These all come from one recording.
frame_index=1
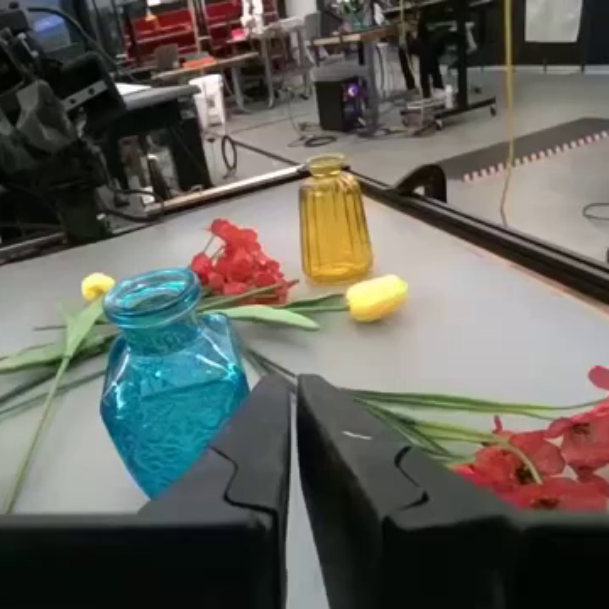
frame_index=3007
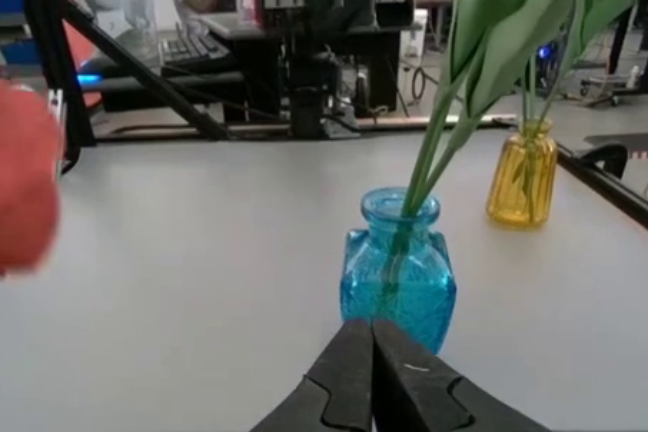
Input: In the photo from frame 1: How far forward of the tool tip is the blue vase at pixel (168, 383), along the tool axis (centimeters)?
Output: 12.3 centimetres.
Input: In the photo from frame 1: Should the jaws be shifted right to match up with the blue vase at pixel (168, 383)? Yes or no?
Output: No.
